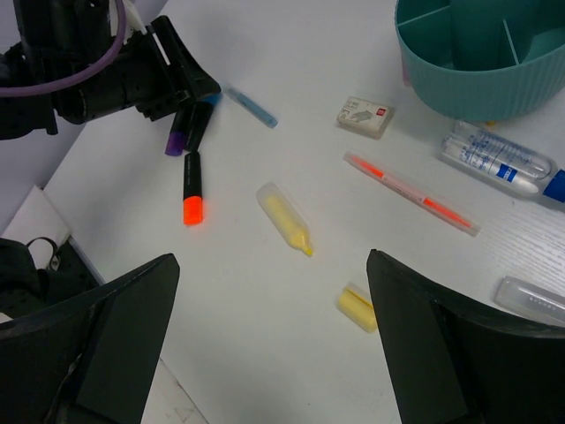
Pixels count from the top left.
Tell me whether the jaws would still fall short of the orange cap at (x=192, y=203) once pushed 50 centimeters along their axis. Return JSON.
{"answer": false}

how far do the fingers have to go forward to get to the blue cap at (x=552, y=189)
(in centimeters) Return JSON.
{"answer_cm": 10.7}

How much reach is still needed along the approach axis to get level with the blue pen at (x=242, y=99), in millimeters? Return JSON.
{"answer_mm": 348}

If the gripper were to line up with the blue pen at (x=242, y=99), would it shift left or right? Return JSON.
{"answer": "left"}

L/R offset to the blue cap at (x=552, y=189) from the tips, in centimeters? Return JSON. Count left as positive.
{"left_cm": -21.7}

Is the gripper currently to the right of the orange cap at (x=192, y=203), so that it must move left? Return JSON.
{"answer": true}

